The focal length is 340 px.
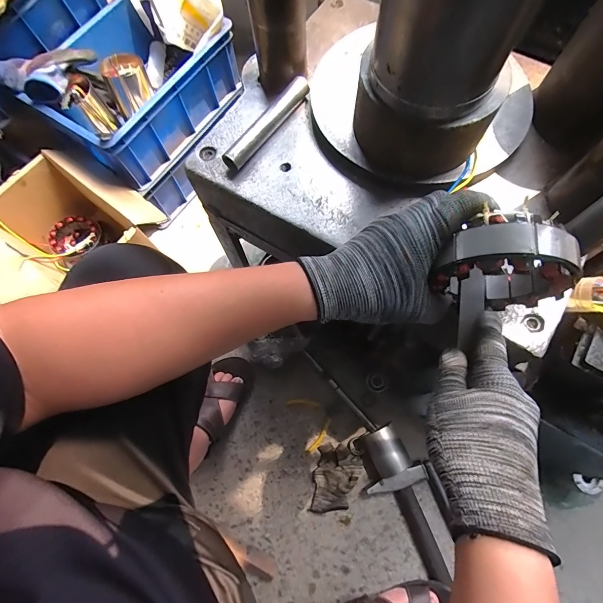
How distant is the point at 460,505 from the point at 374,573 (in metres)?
0.58

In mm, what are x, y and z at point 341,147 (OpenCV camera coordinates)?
(47, -181, 403)

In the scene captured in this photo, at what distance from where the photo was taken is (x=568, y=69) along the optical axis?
37.3 centimetres

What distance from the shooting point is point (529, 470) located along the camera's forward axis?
0.23m

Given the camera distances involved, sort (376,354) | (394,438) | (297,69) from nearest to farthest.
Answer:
(297,69) → (394,438) → (376,354)

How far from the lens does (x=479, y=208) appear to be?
271 mm

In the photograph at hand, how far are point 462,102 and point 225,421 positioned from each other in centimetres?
65.8

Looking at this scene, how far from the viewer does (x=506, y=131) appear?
0.40 m

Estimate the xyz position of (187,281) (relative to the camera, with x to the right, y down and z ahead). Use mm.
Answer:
(-95, -16, 287)

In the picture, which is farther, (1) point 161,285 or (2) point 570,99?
(2) point 570,99

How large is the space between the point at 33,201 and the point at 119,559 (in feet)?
2.71

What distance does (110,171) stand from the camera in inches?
31.51

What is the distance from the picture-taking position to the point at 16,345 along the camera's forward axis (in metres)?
0.24

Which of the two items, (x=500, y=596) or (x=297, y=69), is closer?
(x=500, y=596)

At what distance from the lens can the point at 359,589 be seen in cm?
64.3

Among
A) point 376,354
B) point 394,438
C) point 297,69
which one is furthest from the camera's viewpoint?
point 376,354

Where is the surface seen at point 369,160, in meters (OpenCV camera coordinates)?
(0.077, -0.161, 0.392)

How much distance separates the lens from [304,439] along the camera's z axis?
72.9 centimetres

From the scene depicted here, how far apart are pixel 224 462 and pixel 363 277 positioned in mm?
601

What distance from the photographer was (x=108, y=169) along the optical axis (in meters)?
0.80

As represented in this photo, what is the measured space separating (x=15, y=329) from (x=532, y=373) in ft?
1.92

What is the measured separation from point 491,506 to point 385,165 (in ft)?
1.06

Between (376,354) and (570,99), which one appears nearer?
(570,99)
